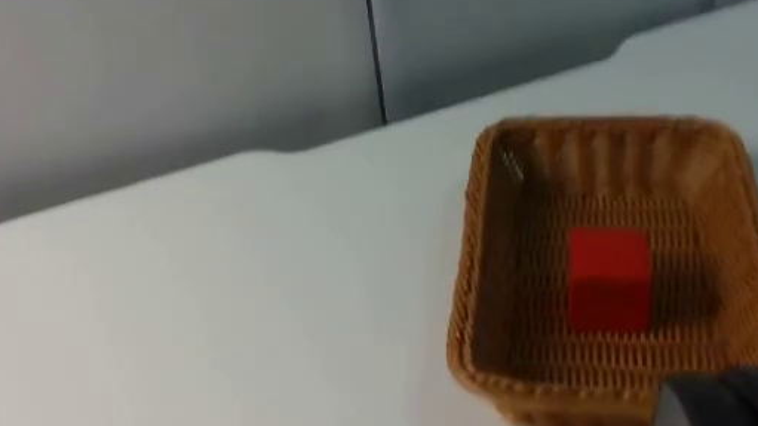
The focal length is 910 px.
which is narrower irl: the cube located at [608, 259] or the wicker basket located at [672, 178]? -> the cube
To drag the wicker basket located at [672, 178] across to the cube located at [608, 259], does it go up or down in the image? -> down
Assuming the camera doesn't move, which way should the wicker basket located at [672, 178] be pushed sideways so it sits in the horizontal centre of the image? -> left
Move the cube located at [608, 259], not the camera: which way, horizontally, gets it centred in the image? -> left
